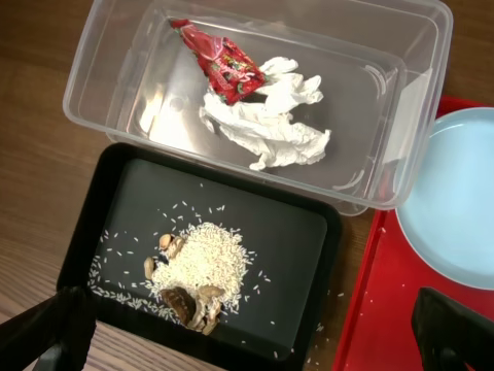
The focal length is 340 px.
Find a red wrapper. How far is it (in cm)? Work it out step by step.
Position in the image: (236, 77)
Opposite edges: (200, 66), (231, 40)
Size in the image = √((231 - 200)² + (66 - 40)²) = 40 px
True size ≈ 4.6 cm
Depth = focal length × true size / size in the image = 340 × 4.6 / 40 = 39.1 cm
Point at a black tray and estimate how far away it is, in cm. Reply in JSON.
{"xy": [146, 181], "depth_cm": 39.2}
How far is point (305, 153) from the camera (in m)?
0.356
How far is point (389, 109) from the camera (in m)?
0.371
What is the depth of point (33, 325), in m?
0.071
